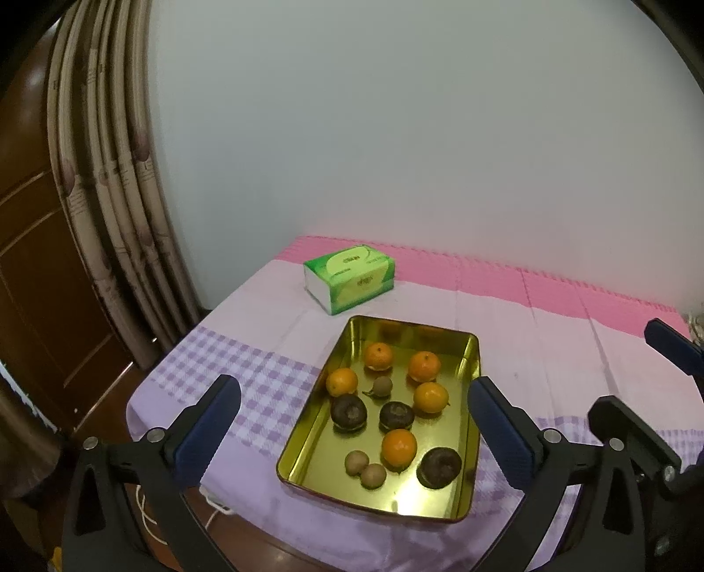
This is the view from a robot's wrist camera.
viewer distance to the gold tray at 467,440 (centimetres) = 25.4
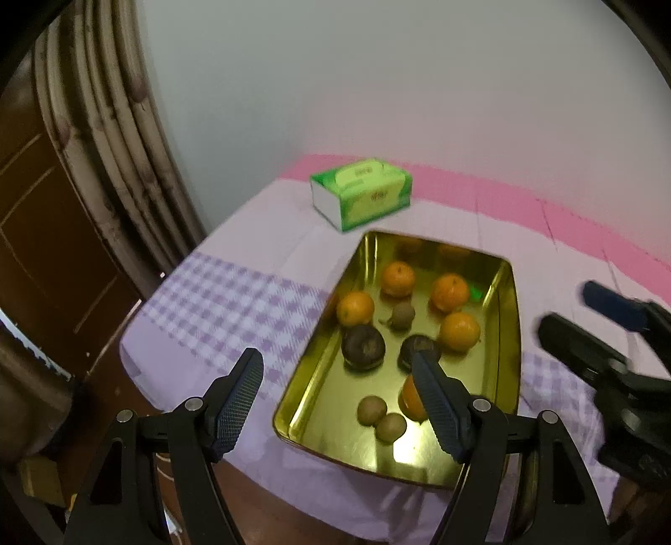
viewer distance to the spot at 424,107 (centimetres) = 40.6
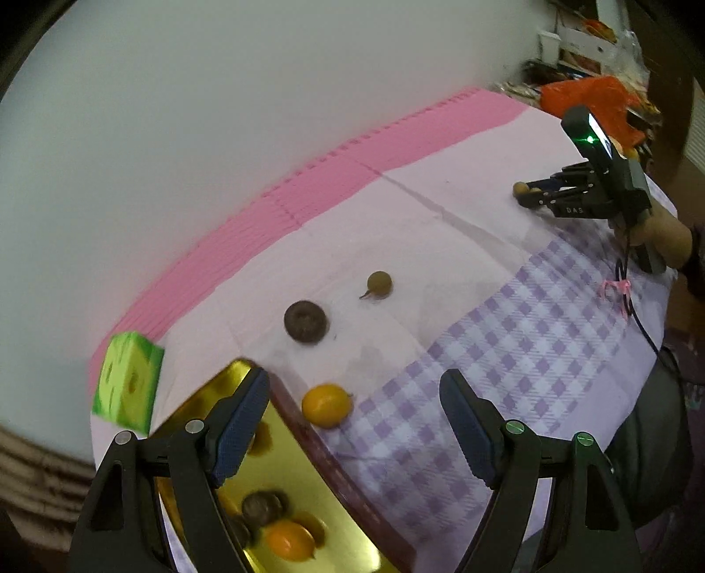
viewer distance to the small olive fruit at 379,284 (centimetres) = 26.4
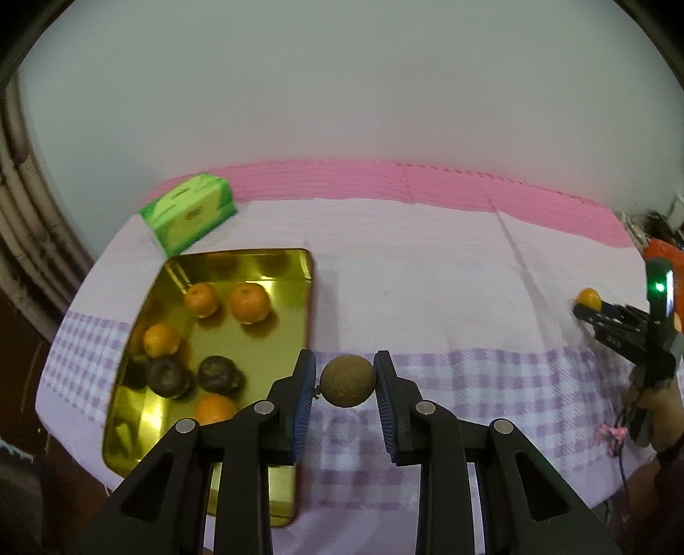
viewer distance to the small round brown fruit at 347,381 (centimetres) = 10.6
